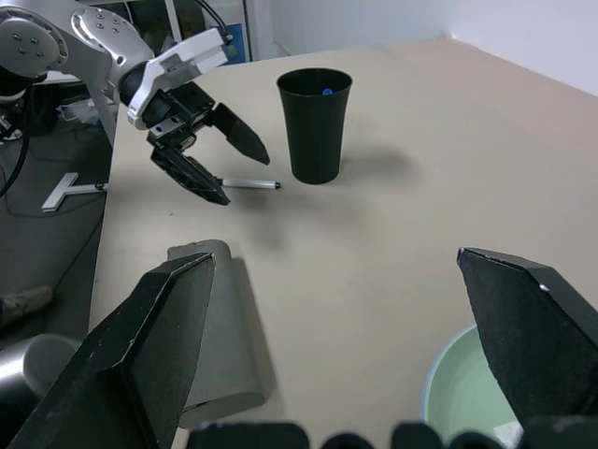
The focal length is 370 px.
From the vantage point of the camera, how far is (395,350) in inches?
10.47

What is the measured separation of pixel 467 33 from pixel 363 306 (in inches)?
29.86

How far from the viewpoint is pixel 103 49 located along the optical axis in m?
0.310

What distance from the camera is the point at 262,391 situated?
232mm

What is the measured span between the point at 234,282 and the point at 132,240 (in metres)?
0.139

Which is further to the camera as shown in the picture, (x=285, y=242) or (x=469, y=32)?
(x=469, y=32)

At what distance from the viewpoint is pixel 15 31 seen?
0.940 feet

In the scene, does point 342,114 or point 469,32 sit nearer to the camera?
point 342,114

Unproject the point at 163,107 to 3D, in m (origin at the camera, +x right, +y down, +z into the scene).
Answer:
(-0.112, -0.101, 0.314)

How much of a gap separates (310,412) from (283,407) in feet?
0.059

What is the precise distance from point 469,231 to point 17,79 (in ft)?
1.445

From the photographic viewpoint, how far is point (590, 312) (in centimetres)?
6.5

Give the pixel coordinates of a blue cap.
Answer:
(325,91)

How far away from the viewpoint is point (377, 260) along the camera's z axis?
1.083 feet

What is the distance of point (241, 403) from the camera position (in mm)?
229

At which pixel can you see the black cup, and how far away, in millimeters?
(316, 123), 377 millimeters

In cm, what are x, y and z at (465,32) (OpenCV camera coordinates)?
(37.5, -41.9, 78.7)

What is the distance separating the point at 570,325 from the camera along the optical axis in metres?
0.063
